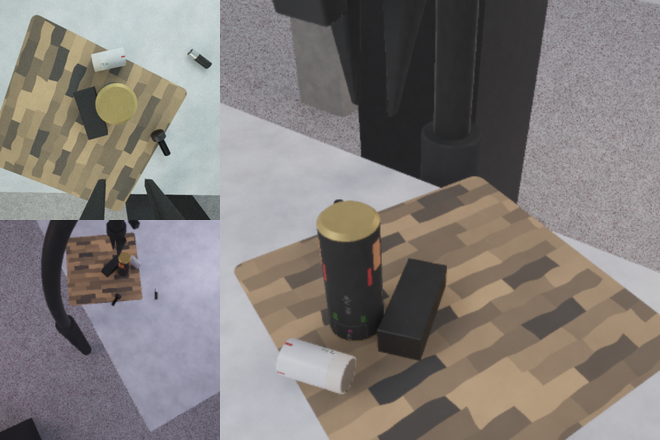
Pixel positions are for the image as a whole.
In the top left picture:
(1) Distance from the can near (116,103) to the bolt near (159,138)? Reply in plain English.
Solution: It's about 16.8 centimetres.
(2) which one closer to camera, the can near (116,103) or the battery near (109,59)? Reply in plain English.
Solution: Closer: the can
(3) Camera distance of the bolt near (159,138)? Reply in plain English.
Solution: Roughly 29.9 centimetres.
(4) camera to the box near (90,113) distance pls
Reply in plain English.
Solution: I'd estimate 28.4 centimetres.
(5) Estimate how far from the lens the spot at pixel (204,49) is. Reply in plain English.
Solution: Around 29.4 centimetres.
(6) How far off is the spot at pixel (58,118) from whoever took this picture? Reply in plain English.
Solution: Somewhere near 31.7 centimetres.
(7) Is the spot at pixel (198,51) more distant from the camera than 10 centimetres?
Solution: yes
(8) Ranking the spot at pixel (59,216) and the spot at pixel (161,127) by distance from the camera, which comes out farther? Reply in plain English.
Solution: The spot at pixel (59,216) is deeper.
